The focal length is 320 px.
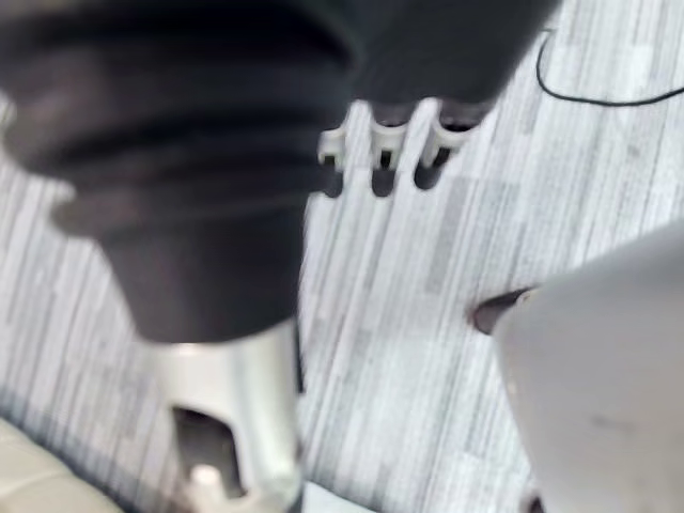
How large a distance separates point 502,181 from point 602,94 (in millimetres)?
189

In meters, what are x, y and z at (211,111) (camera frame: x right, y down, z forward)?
(-0.017, -0.021, 0.043)

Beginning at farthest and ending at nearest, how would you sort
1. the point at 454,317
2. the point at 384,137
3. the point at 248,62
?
the point at 454,317 → the point at 384,137 → the point at 248,62

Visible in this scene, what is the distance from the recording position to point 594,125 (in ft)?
1.593

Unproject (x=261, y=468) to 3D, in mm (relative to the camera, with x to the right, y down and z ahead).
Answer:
(-23, 65, 104)

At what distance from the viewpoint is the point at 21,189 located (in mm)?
1014

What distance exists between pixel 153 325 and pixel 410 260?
0.510 meters

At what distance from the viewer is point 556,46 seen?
0.520m

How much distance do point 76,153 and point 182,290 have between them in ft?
0.116

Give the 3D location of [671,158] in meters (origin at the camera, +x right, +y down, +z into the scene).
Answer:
(0.480, -0.156, 0.444)

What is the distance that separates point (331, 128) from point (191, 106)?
0.022 m

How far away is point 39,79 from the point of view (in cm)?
6.1

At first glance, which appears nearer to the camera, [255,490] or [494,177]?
[255,490]

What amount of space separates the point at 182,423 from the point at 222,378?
2.5cm

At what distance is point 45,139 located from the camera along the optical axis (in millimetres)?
65

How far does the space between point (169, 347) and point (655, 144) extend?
0.658m

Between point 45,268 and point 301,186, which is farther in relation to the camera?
point 45,268

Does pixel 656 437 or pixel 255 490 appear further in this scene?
pixel 656 437

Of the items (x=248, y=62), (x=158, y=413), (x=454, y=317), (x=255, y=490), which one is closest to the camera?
(x=248, y=62)

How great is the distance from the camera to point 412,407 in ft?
1.750

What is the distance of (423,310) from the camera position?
1.786ft

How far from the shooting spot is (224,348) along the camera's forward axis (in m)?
0.090

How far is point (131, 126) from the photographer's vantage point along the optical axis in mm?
61
